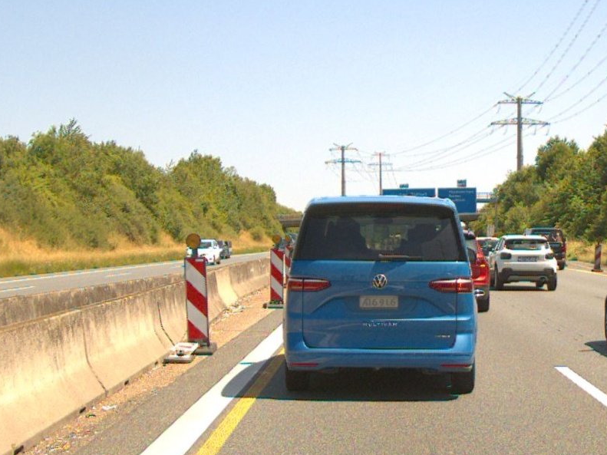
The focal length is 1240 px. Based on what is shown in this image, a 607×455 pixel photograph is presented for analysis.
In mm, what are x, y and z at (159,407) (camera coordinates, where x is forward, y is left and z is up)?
(11226, 1279, -1531)

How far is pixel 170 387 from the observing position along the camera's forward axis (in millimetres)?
12394

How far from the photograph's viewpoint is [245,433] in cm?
953

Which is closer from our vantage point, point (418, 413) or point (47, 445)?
point (47, 445)

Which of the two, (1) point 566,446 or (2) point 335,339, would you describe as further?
(2) point 335,339

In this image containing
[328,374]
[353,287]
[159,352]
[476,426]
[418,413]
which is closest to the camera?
[476,426]

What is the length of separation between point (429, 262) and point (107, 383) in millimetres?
3219

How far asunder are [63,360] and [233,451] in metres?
2.43

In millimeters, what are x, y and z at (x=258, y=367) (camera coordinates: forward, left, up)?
(14388, 512, -1543)

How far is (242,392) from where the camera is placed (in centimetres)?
1213

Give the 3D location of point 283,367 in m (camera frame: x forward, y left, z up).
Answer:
(14.37, 0.23, -1.55)

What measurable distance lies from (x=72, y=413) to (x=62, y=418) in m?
0.34

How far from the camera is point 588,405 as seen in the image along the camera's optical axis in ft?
36.5

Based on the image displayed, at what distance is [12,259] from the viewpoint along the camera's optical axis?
7261cm

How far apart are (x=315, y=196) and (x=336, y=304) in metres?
1.09

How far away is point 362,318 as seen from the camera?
1149cm

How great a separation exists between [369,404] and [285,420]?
1.10 meters

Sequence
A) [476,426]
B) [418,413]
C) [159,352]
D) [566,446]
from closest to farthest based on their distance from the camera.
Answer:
1. [566,446]
2. [476,426]
3. [418,413]
4. [159,352]

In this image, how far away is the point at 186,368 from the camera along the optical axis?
46.8 ft

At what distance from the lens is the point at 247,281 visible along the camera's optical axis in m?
32.6

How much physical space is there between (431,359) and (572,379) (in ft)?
7.70

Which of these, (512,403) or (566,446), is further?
(512,403)

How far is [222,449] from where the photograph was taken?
898 cm
